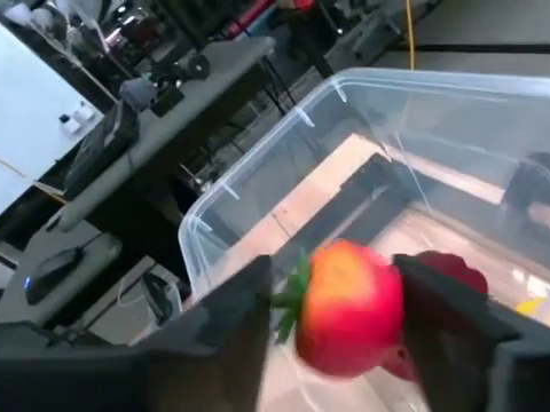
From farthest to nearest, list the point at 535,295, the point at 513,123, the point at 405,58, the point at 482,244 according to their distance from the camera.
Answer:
the point at 405,58
the point at 482,244
the point at 535,295
the point at 513,123

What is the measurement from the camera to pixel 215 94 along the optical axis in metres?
0.604

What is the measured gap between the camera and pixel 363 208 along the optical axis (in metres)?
0.377

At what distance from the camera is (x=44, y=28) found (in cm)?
248.2

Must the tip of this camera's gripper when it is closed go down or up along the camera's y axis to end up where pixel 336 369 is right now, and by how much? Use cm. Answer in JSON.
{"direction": "down", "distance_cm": 2.3}

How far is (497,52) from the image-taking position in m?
1.880

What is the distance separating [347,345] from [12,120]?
9.601ft

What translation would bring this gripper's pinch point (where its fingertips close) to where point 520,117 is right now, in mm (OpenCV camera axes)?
(96, -60, 57)

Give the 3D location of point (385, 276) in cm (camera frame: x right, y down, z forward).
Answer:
(2.8, 1.8, 9.3)

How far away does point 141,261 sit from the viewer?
2.232 ft

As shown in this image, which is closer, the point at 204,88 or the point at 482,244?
the point at 482,244

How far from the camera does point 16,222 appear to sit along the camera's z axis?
8.703ft

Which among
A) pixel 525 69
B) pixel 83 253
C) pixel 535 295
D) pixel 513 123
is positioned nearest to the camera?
pixel 513 123

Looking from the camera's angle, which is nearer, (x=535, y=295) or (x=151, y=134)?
(x=535, y=295)

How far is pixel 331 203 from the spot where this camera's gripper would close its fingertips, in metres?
0.250

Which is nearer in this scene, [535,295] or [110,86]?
[535,295]

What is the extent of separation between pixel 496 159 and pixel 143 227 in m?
0.575

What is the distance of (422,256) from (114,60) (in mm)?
2995

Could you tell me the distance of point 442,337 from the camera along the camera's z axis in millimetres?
73

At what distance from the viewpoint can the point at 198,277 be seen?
9.06 inches

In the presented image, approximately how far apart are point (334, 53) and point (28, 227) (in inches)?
104.58

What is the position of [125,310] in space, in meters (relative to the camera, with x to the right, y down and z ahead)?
(-0.234, 0.166, 0.604)

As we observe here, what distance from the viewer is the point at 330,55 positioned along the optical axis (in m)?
3.098

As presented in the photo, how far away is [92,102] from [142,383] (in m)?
2.915

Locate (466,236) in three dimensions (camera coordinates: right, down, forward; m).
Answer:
(0.160, 0.025, 0.297)

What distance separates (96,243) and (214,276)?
0.554 metres

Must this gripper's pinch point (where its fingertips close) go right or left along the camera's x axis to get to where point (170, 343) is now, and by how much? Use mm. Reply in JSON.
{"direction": "left", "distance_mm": 36}
